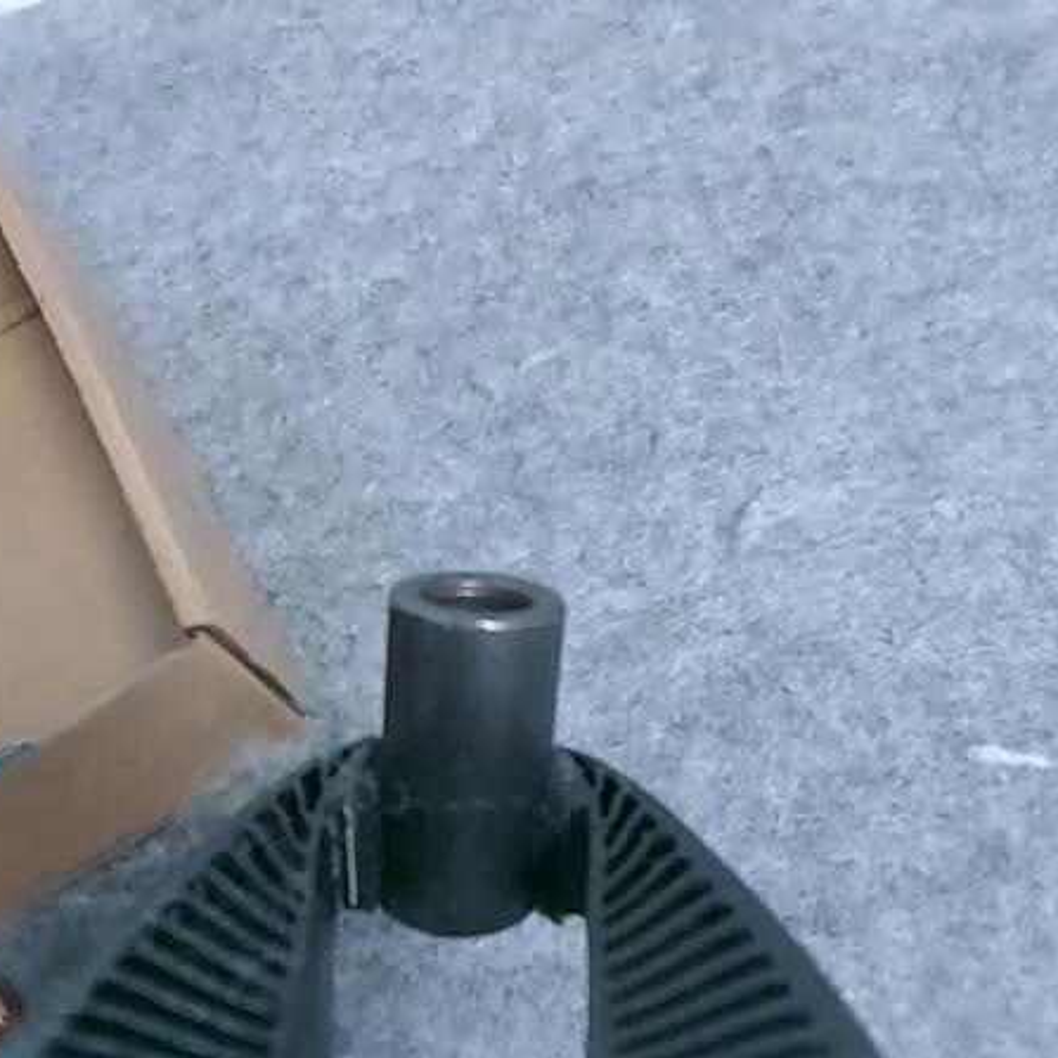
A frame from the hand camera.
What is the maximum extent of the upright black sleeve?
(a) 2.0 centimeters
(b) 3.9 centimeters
b
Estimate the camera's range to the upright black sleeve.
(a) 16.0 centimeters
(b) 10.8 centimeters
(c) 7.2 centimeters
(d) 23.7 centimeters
b
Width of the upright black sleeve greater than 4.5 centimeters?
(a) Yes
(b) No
b
